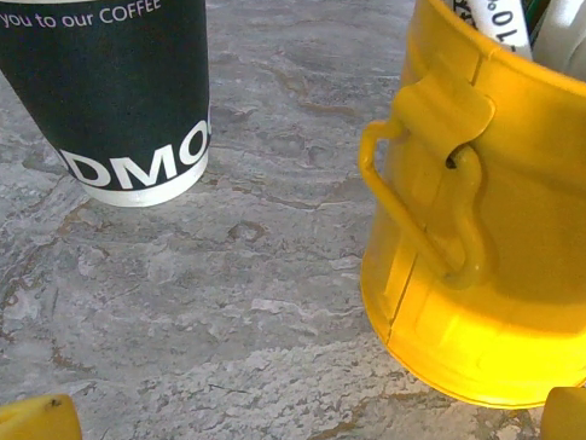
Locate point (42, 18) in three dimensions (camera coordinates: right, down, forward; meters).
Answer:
(-0.068, -0.055, 0.132)

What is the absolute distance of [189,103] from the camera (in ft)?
0.593

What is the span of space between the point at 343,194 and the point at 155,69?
0.095 m

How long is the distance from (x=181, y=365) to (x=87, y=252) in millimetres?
66

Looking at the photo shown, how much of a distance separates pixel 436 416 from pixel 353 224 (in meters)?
0.083

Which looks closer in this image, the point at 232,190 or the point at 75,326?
the point at 75,326

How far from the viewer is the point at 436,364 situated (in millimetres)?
144

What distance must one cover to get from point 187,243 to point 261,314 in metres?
0.046

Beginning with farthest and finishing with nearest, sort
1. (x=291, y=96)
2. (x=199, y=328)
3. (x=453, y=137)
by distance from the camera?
(x=291, y=96)
(x=199, y=328)
(x=453, y=137)

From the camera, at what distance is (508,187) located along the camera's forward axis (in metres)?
0.086

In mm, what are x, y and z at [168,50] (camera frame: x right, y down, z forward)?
(-40, -55, 156)

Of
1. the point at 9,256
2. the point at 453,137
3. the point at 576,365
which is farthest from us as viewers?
the point at 9,256

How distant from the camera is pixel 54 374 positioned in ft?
0.516

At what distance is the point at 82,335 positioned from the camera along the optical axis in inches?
6.56

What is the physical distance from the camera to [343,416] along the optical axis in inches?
5.84

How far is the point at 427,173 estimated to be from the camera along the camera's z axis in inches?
4.03

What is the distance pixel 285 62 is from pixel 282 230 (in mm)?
129

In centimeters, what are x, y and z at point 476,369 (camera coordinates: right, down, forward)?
(5.4, 4.4, 13.4)

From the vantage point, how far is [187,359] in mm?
161

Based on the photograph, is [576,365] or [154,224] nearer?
[576,365]

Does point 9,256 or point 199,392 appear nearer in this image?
point 199,392

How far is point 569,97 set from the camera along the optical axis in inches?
2.73

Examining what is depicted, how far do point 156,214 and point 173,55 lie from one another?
7.2 cm
